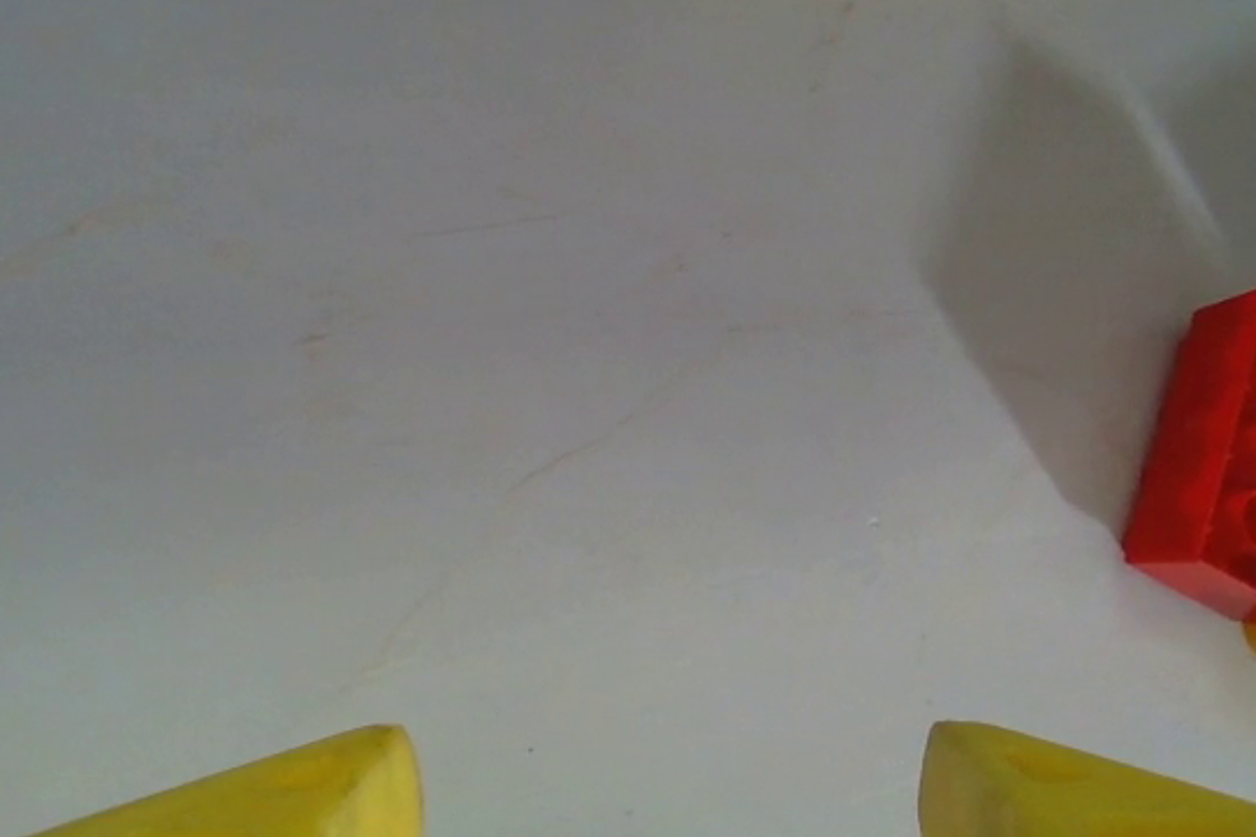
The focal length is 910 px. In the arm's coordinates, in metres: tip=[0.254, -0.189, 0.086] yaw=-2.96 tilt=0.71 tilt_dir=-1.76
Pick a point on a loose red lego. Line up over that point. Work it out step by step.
Loose red lego: pixel (1250, 450)
Where the gripper would land: (550, 711)
Offset right in the image ≈ 0.139 m
Offset up in the image ≈ 0.049 m
Image right, in the arm's axes = (cos(yaw), sin(yaw)) = (cos(-2.96), sin(-2.96)) = (-0.984, -0.181)
Image up, in the arm's axes = (-sin(yaw), cos(yaw)) = (0.181, -0.984)
Move = offset right × image right + offset up × image up = 0.139 × (-0.984, -0.181) + 0.049 × (0.181, -0.984) = (-0.128, -0.073) m
New position = tip + move = (0.254, -0.189) + (-0.128, -0.073) = (0.126, -0.262) m
Length of the move = √((-0.128)² + (-0.073)²) = 0.147 m
Lined up before the move (within 0.02 m)? 0.147 ≥ 0.02, so no
